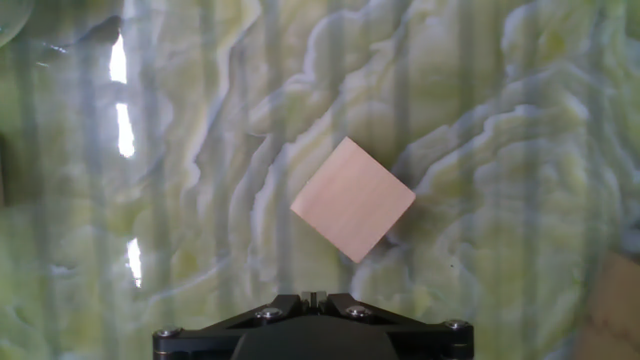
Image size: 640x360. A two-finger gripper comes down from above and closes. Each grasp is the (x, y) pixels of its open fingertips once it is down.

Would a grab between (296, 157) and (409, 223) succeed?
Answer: Yes

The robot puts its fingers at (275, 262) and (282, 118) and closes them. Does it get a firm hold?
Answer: No

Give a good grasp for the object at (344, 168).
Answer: [[304, 156], [395, 230]]

